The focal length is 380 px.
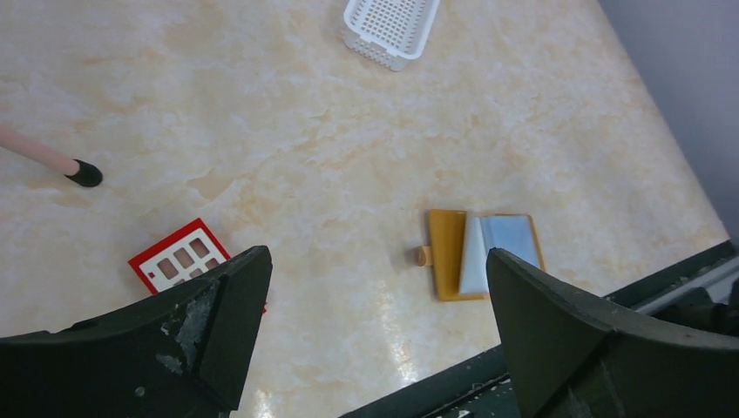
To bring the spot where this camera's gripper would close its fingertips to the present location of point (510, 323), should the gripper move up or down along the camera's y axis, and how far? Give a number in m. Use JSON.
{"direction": "down", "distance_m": 0.018}

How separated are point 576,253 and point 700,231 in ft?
0.942

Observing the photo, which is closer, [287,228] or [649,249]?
[287,228]

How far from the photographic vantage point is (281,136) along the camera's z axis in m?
0.411

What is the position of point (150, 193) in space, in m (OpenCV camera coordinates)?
(-0.209, -0.014, 0.346)

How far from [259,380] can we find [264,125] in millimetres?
254

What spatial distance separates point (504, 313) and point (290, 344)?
0.866 feet

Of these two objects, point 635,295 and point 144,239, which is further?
point 635,295

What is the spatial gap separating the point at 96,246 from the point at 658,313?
662mm

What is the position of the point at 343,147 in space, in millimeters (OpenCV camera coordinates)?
(-37, -71, 433)

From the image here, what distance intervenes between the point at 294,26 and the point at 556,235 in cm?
43.3

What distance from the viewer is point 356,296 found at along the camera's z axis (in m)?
0.381

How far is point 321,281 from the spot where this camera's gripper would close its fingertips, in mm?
237

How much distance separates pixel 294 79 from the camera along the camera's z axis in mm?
440

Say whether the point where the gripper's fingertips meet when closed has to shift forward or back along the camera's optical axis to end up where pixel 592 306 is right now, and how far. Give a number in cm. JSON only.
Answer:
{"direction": "back", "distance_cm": 6.3}

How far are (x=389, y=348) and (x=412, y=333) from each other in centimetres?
3.0

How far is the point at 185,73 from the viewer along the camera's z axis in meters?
0.396

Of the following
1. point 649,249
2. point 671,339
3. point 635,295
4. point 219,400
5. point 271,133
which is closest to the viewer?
point 671,339

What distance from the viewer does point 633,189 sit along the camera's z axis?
23.17 inches

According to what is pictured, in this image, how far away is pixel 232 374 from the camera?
113mm

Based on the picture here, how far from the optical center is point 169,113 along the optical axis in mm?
376

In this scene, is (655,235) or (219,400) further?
(655,235)

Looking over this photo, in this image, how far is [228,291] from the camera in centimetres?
11.0

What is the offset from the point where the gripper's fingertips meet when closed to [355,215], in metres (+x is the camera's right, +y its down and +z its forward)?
(-0.022, -0.012, 0.261)

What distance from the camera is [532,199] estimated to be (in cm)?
50.6

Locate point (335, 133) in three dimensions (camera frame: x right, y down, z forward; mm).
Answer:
(-47, -87, 435)

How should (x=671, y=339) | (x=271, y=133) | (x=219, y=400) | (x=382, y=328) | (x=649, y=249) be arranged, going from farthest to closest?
(x=649, y=249)
(x=271, y=133)
(x=382, y=328)
(x=219, y=400)
(x=671, y=339)
